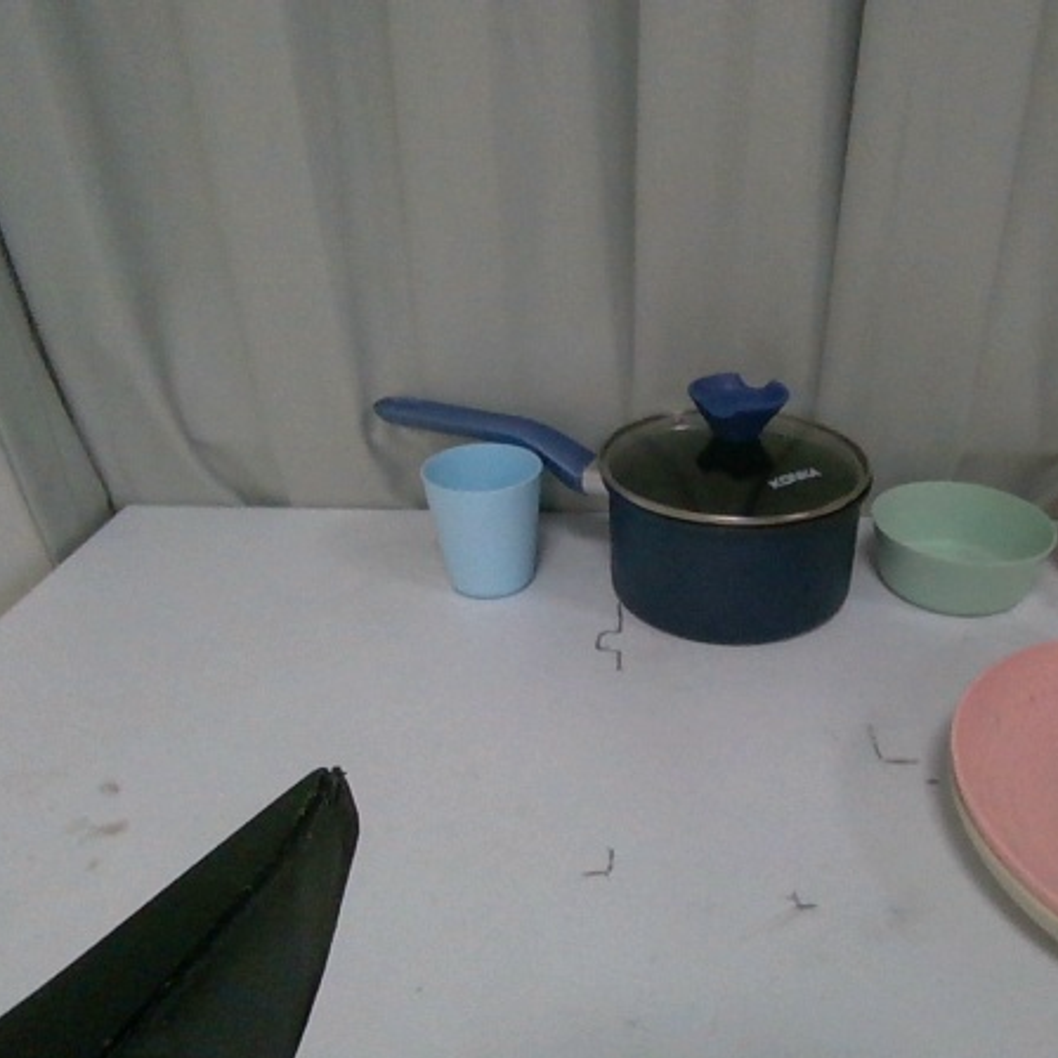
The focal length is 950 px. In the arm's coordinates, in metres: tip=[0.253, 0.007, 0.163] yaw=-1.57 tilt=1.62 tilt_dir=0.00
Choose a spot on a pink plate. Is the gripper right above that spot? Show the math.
Pink plate: at (1054, 726)
Where the gripper would land: below the image
Offset right in the image ≈ 0.218 m
Offset up in the image ≈ 0.317 m
Image right, in the arm's axes = (cos(yaw), sin(yaw)) = (cos(-1.57), sin(-1.57)) = (0.001, -1.000)
Image up, in the arm's axes = (-sin(yaw), cos(yaw)) = (1.000, 0.001)
Move = offset right × image right + offset up × image up = 0.218 × (0.001, -1.000) + 0.317 × (1.000, 0.001) = (0.317, -0.218) m
New position = tip + move = (0.253, 0.007) + (0.317, -0.218) = (0.570, -0.211) m
Distance to move = √(0.317² + (-0.218)²) = 0.385 m
Lined up (within 0.02 m)? 0.385 ≥ 0.02, so no
